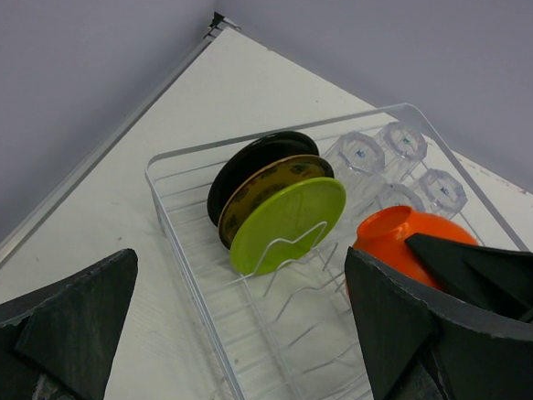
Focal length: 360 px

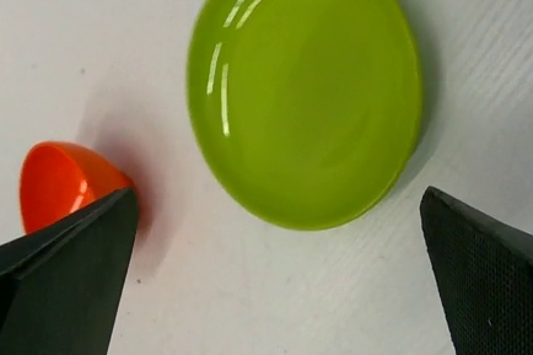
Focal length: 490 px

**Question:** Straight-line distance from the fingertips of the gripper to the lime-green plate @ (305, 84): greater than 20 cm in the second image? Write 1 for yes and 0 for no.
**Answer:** 0

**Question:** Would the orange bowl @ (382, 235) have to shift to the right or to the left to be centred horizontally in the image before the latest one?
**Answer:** left

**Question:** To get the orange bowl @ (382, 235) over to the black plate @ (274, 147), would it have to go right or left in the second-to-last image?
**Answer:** left

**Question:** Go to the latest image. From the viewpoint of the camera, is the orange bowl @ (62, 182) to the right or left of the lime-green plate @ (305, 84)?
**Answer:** left

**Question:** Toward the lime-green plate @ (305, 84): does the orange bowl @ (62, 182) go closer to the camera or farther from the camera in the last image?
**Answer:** closer

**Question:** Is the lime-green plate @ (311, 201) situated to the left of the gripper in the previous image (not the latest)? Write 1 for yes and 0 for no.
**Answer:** 0

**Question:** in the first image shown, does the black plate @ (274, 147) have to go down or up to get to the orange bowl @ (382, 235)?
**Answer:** down

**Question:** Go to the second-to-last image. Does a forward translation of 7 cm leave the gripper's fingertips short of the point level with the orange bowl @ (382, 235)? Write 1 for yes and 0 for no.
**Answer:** 1

